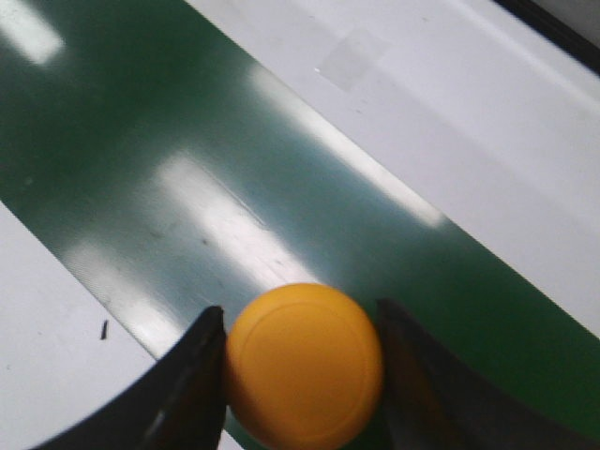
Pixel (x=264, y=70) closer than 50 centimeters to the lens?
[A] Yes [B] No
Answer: A
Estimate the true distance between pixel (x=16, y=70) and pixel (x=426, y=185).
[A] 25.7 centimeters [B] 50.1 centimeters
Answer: A
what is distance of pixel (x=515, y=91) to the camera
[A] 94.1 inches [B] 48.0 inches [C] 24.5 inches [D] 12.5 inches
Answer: D
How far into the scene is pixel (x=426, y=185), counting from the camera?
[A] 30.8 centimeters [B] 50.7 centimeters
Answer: A
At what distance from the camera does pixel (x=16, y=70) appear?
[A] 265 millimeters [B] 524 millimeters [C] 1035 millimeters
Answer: A
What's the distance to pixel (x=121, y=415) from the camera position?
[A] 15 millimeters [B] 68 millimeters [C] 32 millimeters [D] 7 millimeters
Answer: B
